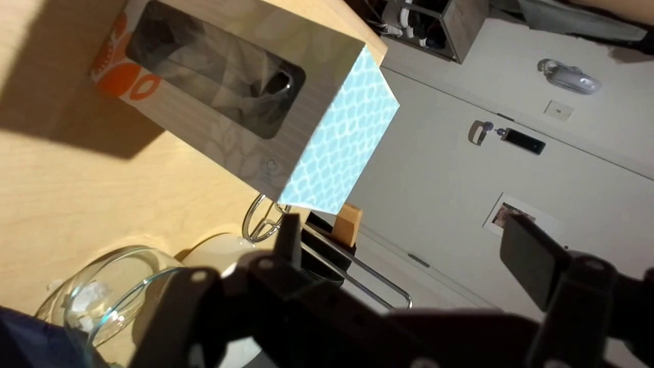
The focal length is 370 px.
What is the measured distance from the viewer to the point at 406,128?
7.427 ft

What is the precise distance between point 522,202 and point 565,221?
219mm

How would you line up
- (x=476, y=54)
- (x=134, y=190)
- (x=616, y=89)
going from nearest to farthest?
1. (x=134, y=190)
2. (x=616, y=89)
3. (x=476, y=54)

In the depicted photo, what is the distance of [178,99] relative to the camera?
0.290 m

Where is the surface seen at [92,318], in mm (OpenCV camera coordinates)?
(-278, 156, 439)

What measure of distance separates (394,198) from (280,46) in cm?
210.3

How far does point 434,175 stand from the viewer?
2201 millimetres

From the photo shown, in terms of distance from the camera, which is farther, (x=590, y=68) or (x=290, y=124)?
(x=590, y=68)

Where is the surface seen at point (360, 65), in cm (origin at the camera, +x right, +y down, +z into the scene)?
(2.1, -7.9, 24.7)

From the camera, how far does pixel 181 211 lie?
0.522 metres

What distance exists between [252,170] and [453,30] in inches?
69.84

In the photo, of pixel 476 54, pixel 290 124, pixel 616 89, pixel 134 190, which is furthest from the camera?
pixel 476 54

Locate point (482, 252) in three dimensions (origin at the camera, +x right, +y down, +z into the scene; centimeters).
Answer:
(85.4, 37.9, 210.3)

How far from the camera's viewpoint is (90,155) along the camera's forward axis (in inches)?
14.57

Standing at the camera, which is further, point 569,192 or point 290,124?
point 569,192

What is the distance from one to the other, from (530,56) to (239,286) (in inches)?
90.80

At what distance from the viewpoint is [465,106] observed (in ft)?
6.986

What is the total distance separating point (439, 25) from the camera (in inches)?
69.15

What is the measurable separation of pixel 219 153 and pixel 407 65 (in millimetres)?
2187

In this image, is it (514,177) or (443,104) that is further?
(443,104)

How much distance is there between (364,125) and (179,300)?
228mm

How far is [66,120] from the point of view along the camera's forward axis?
33.5 cm

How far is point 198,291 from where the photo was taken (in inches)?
3.97
